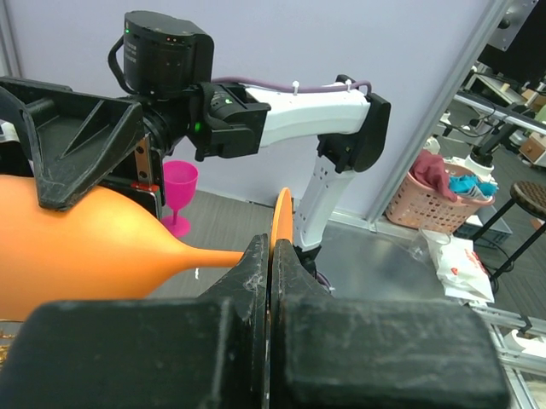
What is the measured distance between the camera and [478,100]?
2.938ft

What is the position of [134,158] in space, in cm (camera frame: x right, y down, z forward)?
(-10.0, -3.4, 23.9)

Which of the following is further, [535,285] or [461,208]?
[535,285]

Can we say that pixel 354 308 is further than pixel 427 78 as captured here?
No

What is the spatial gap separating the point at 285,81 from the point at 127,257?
2.358ft

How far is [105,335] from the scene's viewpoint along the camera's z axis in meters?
0.032

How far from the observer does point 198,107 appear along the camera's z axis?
0.318 metres

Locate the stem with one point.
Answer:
(214,256)

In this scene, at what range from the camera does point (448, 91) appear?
0.759m

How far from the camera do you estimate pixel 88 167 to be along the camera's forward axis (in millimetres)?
170

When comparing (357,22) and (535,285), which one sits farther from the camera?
(535,285)

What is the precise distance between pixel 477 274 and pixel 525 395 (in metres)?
0.970

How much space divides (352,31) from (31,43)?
29.39 inches

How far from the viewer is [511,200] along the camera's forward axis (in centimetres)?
196.2

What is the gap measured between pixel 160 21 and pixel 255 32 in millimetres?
531

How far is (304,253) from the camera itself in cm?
65.3

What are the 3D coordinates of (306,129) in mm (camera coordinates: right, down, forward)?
(43, -96, 418)

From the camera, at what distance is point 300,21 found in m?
0.709
